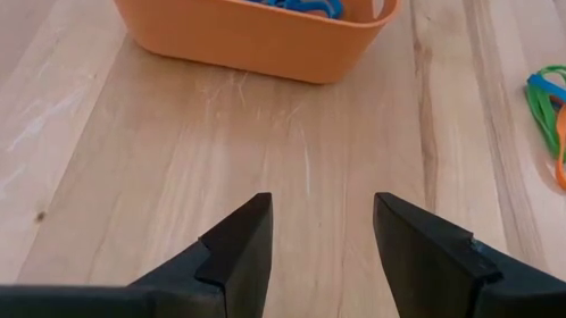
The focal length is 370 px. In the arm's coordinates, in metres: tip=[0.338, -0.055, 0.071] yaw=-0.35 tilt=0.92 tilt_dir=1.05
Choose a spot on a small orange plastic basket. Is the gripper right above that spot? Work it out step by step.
Small orange plastic basket: at (199, 26)
Where the gripper would land: (276, 274)
Offset right in the image ≈ -0.049 m
Offset up in the image ≈ 0.107 m
Image right, in the arm's axes = (cos(yaw), sin(yaw)) = (cos(-0.35), sin(-0.35)) = (0.939, -0.343)
Image up, in the arm's axes = (-sin(yaw), cos(yaw)) = (0.343, 0.939)
Move = offset right * image right + offset up * image up = -0.049 * (0.939, -0.343) + 0.107 * (0.343, 0.939) = (-0.009, 0.117) m
Goal = tip + move = (0.338, -0.055) + (-0.009, 0.117) = (0.329, 0.062) m
Length of the move = sqrt((-0.009)^2 + 0.117^2) = 0.117 m
Lined up (within 0.02 m)? 0.117 >= 0.02, so no
